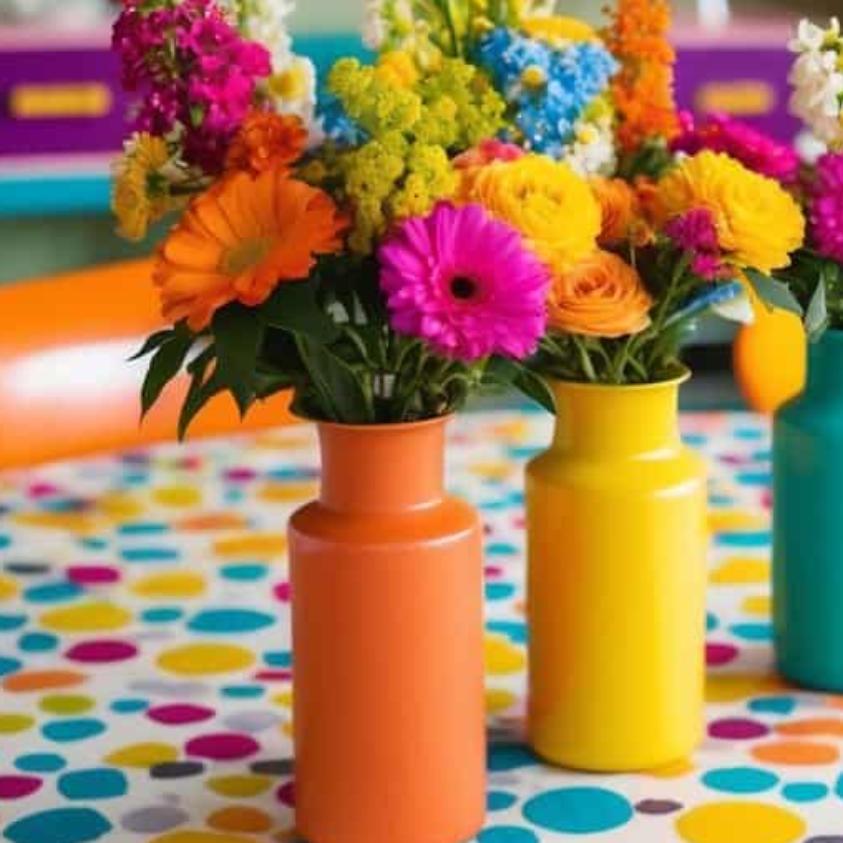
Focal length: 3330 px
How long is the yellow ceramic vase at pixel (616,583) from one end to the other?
0.2 meters
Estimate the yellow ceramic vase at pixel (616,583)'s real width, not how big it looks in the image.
0.1 meters
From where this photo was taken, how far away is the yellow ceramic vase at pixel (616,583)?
1.7 meters
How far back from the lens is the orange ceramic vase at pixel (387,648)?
1.6 meters
